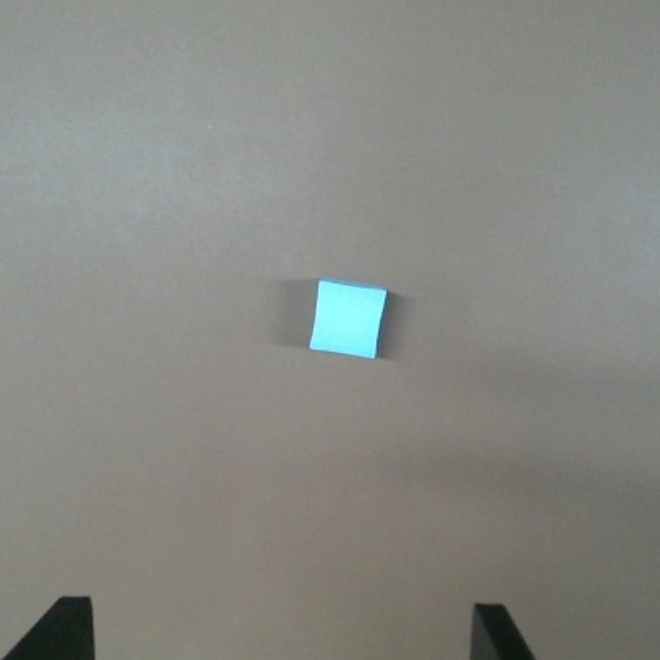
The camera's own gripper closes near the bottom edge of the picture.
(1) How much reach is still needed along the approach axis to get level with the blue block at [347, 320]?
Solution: 16.6 in
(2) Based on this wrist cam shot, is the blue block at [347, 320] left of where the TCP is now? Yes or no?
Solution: no
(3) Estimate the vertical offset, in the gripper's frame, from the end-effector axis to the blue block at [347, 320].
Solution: 3.7 in up
